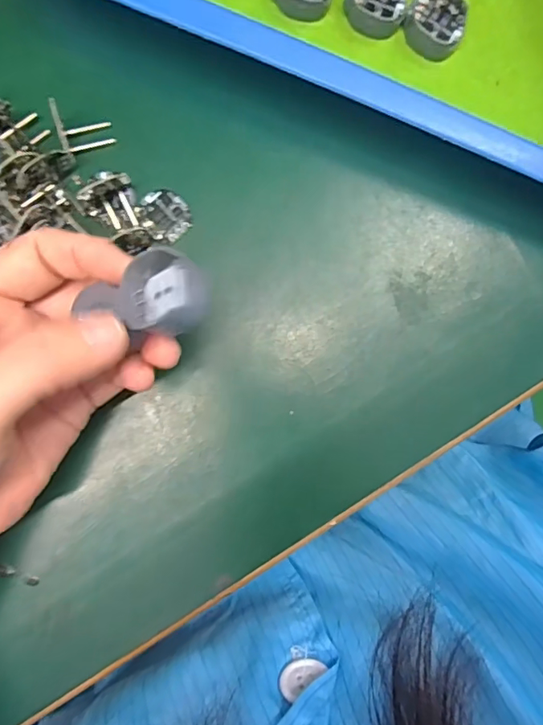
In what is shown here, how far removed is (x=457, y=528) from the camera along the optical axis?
249mm

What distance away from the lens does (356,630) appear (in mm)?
199

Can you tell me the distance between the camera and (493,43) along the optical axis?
25.8 centimetres

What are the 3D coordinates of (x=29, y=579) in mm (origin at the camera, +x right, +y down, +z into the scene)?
(-112, 100, 228)

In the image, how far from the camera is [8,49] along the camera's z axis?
0.243 metres

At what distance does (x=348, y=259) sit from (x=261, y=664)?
0.606 feet

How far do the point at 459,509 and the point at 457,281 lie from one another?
0.120m

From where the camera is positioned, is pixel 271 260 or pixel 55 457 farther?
pixel 271 260

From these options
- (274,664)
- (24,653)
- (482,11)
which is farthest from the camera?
(482,11)

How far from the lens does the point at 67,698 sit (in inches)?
8.88

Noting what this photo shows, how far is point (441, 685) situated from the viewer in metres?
0.172

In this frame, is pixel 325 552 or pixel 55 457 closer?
pixel 55 457

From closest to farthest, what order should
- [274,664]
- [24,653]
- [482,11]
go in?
[274,664] → [24,653] → [482,11]

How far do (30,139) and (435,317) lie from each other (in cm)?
20.6

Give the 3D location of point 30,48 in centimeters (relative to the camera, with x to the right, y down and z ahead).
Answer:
(-10.9, -14.3, 24.5)

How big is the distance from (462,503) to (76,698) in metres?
0.213

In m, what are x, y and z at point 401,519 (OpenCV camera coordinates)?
(0.070, 0.085, 0.262)

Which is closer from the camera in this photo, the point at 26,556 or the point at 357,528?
the point at 26,556

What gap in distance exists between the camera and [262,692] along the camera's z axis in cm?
17.8

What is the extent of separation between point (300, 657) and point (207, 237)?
0.189m

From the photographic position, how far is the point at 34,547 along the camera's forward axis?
231 millimetres

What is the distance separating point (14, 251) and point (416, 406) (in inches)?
7.33

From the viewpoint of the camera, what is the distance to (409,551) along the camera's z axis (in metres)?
0.239
